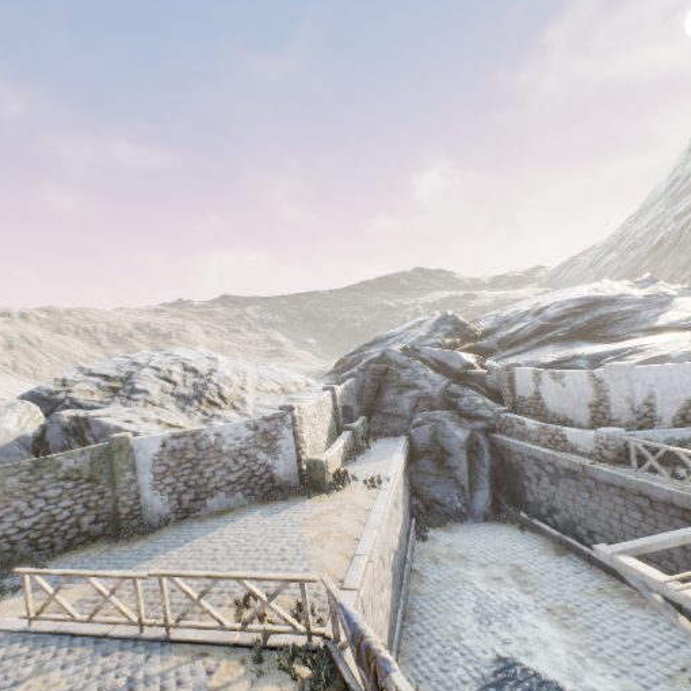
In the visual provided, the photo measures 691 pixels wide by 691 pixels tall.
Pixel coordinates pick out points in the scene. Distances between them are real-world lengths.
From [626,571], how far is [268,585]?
7695 millimetres

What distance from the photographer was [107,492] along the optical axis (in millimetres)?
13490

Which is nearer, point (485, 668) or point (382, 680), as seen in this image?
point (382, 680)

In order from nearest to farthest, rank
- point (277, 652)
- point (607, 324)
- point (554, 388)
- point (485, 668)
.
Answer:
point (277, 652) < point (485, 668) < point (554, 388) < point (607, 324)

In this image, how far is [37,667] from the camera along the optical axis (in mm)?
7477

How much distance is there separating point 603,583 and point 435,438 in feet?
28.5

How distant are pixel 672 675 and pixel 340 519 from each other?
8256 mm

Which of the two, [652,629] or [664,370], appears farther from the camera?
[664,370]

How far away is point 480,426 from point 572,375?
534 centimetres

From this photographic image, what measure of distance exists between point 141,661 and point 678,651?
12286 mm

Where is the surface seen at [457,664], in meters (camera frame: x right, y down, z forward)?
(2.79, 8.13, 11.11)

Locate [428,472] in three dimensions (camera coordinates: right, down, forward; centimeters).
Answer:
(385, 605, 2076)

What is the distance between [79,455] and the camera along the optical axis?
13.2m

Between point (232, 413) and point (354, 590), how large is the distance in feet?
45.4

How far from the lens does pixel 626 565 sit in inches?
378

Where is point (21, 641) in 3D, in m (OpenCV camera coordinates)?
(-6.70, 6.13, 8.30)

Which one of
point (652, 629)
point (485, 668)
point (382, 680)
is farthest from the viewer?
point (652, 629)

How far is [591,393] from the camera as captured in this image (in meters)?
16.5

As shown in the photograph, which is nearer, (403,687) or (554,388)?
(403,687)

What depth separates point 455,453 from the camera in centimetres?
2067

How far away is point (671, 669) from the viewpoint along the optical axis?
10.4 meters

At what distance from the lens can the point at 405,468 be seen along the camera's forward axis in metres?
19.9

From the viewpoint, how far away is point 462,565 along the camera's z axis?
52.0ft
